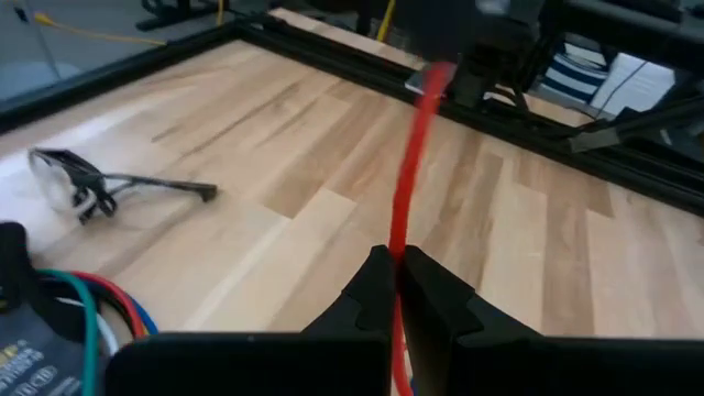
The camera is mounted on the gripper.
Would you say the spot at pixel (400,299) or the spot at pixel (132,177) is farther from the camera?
The spot at pixel (132,177).

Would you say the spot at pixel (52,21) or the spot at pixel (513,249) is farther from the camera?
The spot at pixel (52,21).

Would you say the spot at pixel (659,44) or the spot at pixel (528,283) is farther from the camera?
The spot at pixel (659,44).

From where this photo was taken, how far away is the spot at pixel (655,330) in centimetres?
~29.7 centimeters.

